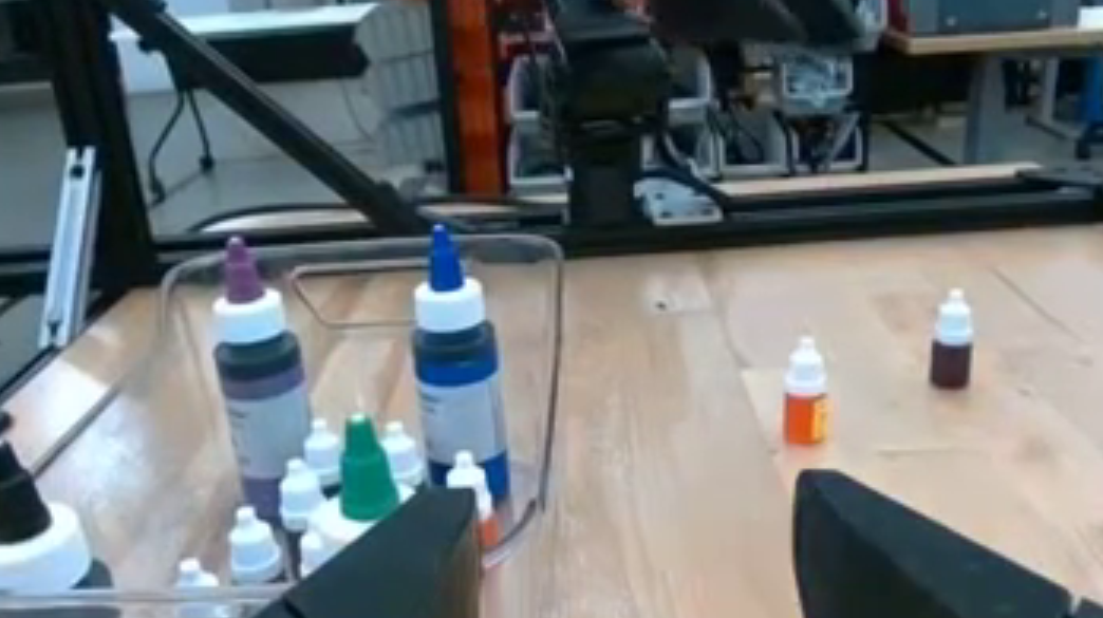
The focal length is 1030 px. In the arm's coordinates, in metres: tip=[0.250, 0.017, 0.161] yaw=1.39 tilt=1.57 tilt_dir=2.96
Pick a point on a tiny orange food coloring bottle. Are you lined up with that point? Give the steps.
Tiny orange food coloring bottle: pixel (806, 397)
Going straight down, the gripper lands: below the picture
Offset right in the picture ≈ 0.096 m
Offset up in the picture ≈ 0.330 m
Picture right, in the arm's axes = (cos(yaw), sin(yaw)) = (cos(1.39), sin(1.39)) = (0.180, 0.984)
Picture up, in the arm's axes = (-sin(yaw), cos(yaw)) = (-0.984, 0.180)
Move = offset right × picture right + offset up × picture up = 0.096 × (0.180, 0.984) + 0.330 × (-0.984, 0.180) = (-0.307, 0.154) m
New position = tip + move = (0.250, 0.017) + (-0.307, 0.154) = (-0.057, 0.171) m
Distance to move = √((-0.307)² + 0.154²) = 0.343 m
Lined up (within 0.02 m)? 0.343 ≥ 0.02, so no
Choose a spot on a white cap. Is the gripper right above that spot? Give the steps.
White cap: pixel (258, 556)
Going straight down, the gripper lands: below the picture
Offset right in the picture ≈ -0.114 m
Offset up in the picture ≈ 0.192 m
Picture right, in the arm's axes = (cos(yaw), sin(yaw)) = (cos(1.39), sin(1.39)) = (0.180, 0.984)
Picture up, in the arm's axes = (-sin(yaw), cos(yaw)) = (-0.984, 0.180)
Move = offset right × picture right + offset up × picture up = -0.114 × (0.180, 0.984) + 0.192 × (-0.984, 0.180) = (-0.209, -0.078) m
New position = tip + move = (0.250, 0.017) + (-0.209, -0.078) = (0.041, -0.061) m
Distance to move = √((-0.209)² + (-0.078)²) = 0.223 m
Lined up (within 0.02 m)? 0.223 ≥ 0.02, so no
